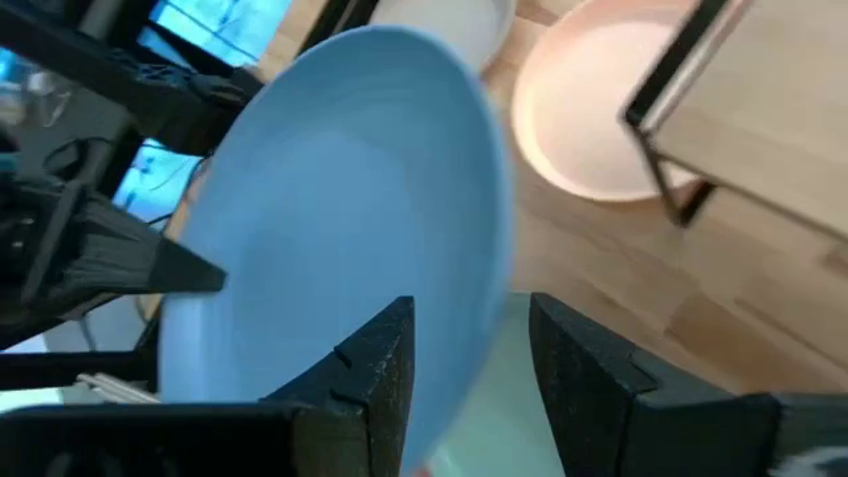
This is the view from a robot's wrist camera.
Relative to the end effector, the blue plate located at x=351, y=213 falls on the left.
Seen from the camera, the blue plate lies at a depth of 19.4 cm.
